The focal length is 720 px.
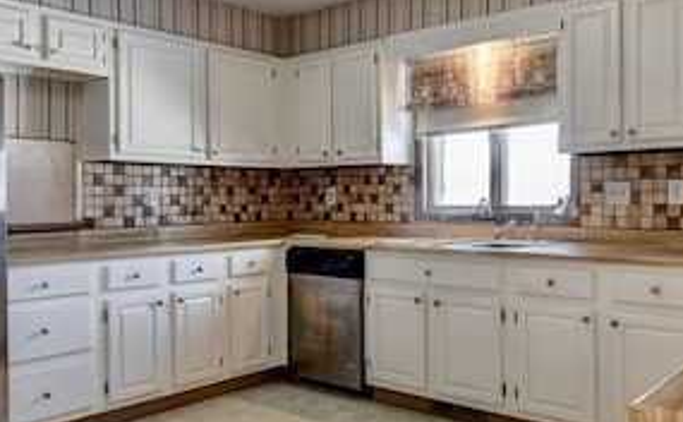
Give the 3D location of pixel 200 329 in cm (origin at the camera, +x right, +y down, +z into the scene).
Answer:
(-76, 65, 391)

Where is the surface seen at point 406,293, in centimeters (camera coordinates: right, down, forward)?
(35, 44, 375)

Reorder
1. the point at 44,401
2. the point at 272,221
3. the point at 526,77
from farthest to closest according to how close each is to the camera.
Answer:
the point at 272,221
the point at 526,77
the point at 44,401

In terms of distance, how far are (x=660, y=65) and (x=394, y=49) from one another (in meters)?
1.62

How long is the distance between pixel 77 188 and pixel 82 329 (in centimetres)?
99

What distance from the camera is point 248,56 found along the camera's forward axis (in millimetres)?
4703

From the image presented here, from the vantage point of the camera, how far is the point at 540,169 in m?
3.96

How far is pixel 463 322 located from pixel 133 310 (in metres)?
1.65

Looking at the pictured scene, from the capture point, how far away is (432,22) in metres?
4.24

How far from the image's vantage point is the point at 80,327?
3433 mm

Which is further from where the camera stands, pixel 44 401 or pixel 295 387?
pixel 295 387

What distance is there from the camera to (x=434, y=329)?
3.62m

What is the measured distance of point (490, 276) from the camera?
3.39 m

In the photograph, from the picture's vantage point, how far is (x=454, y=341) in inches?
139

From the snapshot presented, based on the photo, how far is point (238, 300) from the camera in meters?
4.13

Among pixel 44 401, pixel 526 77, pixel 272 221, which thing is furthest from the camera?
pixel 272 221

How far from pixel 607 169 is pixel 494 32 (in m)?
0.95

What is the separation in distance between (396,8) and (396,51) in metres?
0.31

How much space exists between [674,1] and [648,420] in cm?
285

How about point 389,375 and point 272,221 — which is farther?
point 272,221

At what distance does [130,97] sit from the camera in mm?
4056

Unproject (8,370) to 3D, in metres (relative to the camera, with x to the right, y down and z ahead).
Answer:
(-1.41, 0.68, 3.10)

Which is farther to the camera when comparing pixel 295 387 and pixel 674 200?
pixel 295 387
